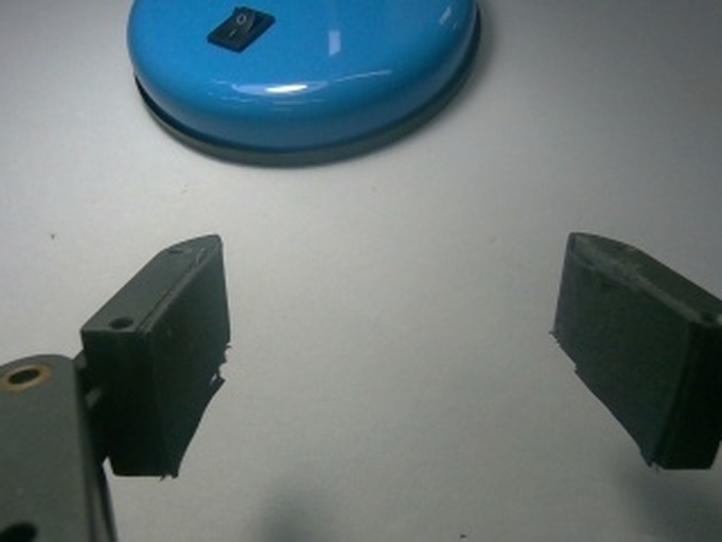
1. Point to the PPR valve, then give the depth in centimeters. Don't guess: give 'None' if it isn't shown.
None
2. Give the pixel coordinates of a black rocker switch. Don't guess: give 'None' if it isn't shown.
(x=244, y=30)
